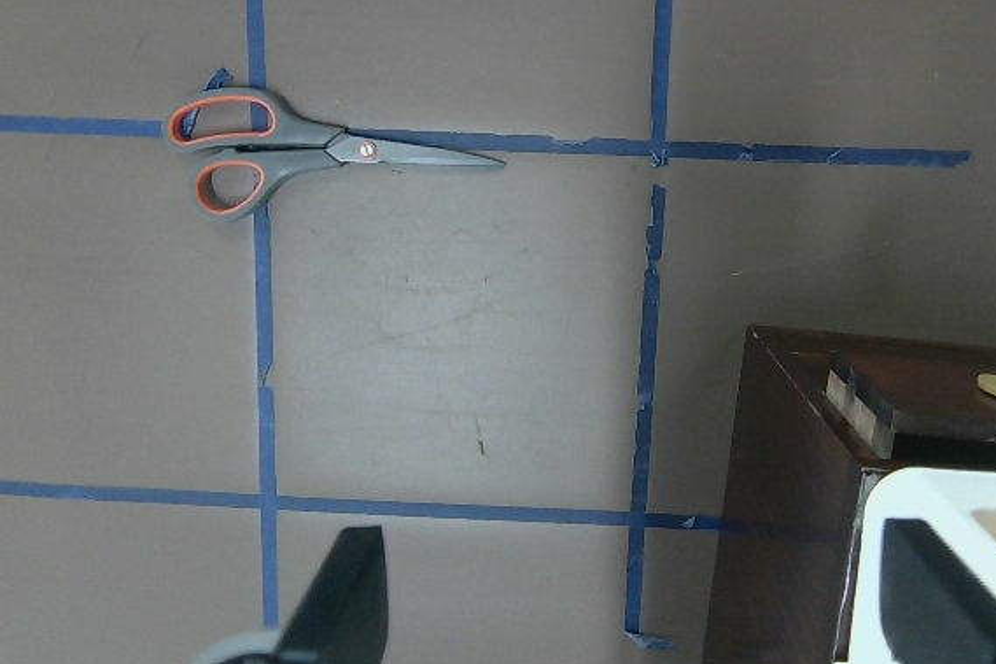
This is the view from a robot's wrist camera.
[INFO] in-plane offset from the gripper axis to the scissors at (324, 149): left 0.157 m; up 0.085 m
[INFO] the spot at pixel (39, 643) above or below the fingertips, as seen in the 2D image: below
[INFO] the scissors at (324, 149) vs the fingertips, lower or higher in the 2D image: higher
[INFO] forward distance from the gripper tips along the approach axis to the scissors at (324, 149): 0.337 m
